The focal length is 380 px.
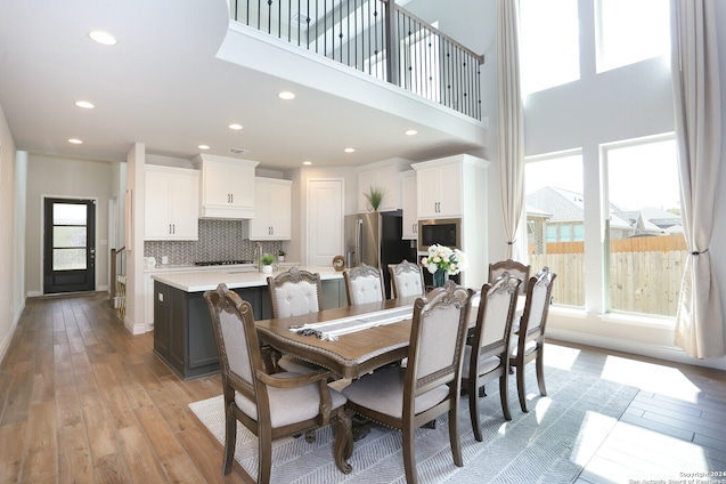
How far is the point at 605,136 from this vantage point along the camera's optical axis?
4.35 meters

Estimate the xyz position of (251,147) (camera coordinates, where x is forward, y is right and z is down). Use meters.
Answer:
(5.27, -1.56, -1.31)

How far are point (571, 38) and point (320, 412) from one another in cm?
530

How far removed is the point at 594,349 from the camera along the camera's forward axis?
14.0 ft

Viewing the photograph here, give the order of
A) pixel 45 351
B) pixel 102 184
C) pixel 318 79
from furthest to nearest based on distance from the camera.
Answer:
pixel 102 184 > pixel 45 351 > pixel 318 79

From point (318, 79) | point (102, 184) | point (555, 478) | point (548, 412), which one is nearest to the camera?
point (555, 478)

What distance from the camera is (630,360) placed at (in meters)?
3.90

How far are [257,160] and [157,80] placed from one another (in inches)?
121

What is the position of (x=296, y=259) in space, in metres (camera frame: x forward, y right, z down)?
(6.81, -1.19, 0.32)

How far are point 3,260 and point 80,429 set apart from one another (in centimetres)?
291

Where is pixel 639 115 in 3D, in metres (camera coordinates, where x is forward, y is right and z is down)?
(4.10, 3.00, -1.37)

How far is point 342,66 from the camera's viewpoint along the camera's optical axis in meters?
3.44

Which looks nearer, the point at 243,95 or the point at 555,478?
the point at 555,478

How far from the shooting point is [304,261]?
6635 millimetres

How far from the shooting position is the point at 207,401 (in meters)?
2.92

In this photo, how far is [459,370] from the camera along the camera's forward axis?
2087mm

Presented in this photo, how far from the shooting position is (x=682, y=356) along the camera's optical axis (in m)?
3.80

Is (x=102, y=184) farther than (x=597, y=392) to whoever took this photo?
Yes

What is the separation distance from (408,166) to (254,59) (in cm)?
355

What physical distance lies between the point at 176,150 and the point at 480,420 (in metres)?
5.09

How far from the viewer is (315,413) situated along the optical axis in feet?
6.06

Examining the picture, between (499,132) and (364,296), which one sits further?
(499,132)

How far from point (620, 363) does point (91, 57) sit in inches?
206
